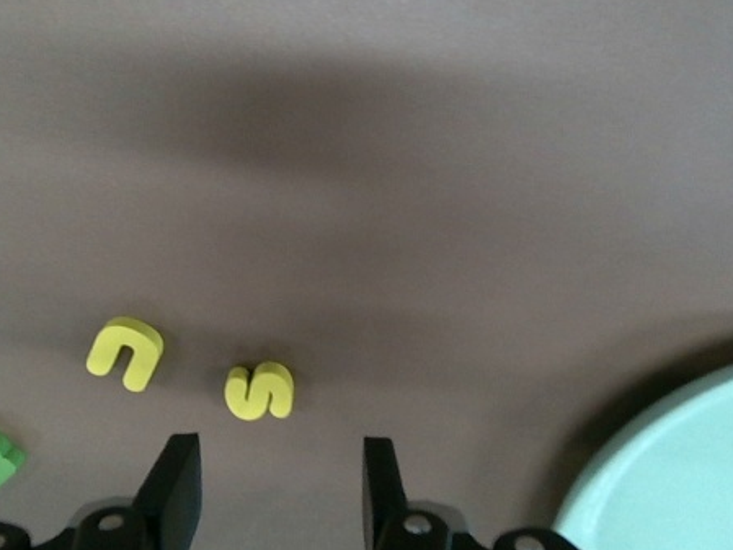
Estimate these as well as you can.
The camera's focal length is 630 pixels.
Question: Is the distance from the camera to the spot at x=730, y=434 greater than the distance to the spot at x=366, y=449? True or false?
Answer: true

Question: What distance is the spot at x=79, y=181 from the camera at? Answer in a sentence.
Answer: The spot at x=79, y=181 has a depth from the camera of 0.208 meters.

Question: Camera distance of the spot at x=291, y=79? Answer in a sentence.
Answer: From the viewpoint of this photo, the spot at x=291, y=79 is 0.199 meters away.

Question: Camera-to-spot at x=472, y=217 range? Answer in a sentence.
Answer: In camera coordinates, the spot at x=472, y=217 has a depth of 0.219 meters.

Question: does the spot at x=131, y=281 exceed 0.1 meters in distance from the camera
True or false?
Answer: true

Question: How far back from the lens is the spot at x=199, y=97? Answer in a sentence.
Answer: The distance from the camera to the spot at x=199, y=97 comes out to 0.199 meters.

